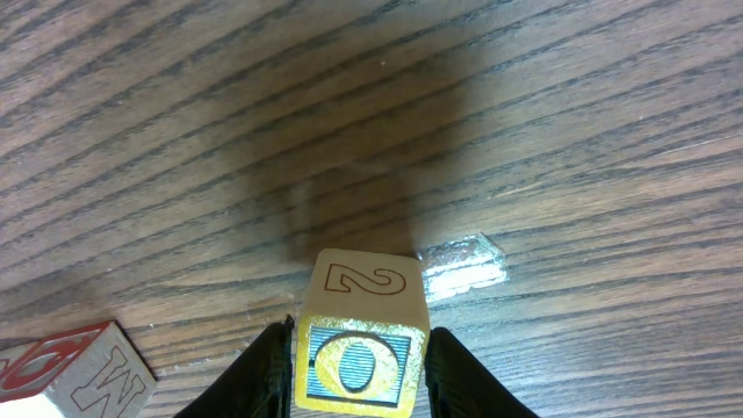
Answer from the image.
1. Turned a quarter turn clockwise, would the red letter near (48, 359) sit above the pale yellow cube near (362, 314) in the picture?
yes
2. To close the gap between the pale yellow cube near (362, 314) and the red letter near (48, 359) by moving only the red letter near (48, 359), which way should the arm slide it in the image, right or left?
right
